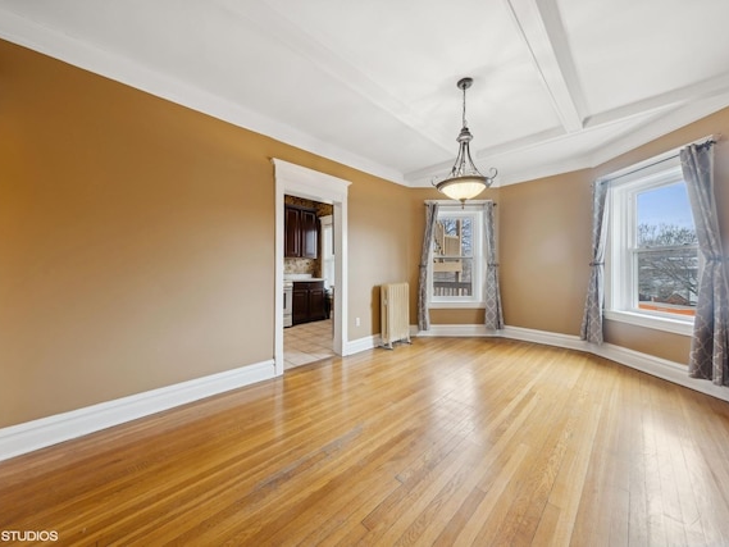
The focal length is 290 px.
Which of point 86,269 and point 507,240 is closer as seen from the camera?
point 86,269

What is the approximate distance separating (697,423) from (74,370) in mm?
4577

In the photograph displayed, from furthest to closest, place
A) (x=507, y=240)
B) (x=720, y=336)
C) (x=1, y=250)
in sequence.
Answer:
1. (x=507, y=240)
2. (x=720, y=336)
3. (x=1, y=250)

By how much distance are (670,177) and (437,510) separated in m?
4.08

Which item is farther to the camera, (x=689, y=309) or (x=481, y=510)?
(x=689, y=309)

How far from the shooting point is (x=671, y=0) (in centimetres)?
174

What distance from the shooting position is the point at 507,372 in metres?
3.22

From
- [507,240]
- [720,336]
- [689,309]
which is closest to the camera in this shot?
[720,336]

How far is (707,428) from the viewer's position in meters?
2.11

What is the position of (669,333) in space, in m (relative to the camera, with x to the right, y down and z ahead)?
(3.22, 0.64, 3.05)

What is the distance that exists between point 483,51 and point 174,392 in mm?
3645

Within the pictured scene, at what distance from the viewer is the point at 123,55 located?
2.14m

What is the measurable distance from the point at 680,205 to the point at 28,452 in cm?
594

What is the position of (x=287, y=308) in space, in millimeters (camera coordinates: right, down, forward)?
(-1593, 715, 5915)

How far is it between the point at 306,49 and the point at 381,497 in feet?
9.39

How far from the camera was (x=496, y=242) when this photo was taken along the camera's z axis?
4820 millimetres

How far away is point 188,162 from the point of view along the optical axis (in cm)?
251

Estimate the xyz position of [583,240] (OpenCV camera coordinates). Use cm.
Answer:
(304, -46, 400)

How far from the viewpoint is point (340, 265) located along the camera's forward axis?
3.89 metres

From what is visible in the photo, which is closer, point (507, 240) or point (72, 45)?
point (72, 45)

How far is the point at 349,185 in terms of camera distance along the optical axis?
12.7ft

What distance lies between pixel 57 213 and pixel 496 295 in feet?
16.9

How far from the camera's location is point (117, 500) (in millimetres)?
1457
